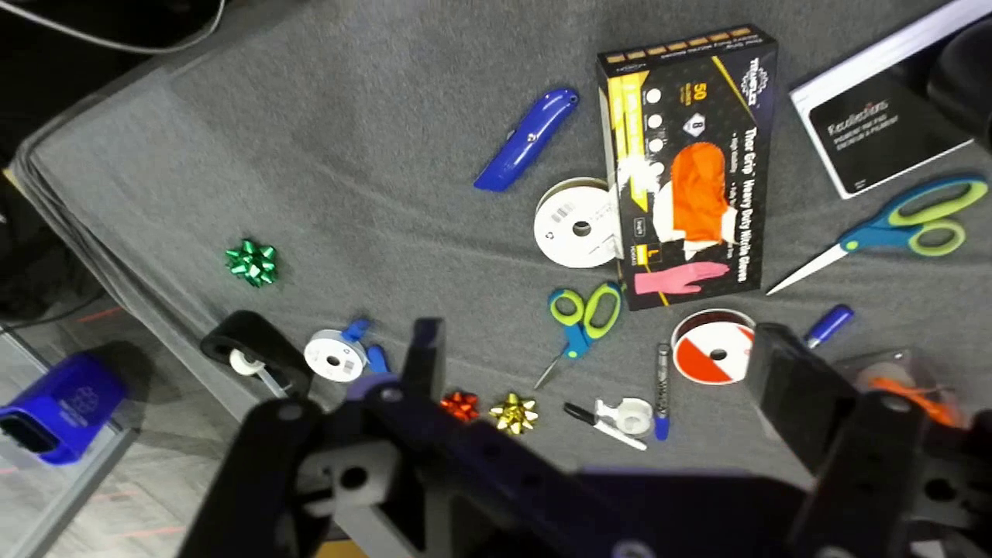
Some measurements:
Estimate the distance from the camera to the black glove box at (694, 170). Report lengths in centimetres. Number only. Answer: 49.3
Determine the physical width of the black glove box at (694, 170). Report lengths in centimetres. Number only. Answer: 13.8
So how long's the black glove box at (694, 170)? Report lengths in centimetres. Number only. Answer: 24.6
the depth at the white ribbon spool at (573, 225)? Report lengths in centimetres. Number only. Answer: 61.1
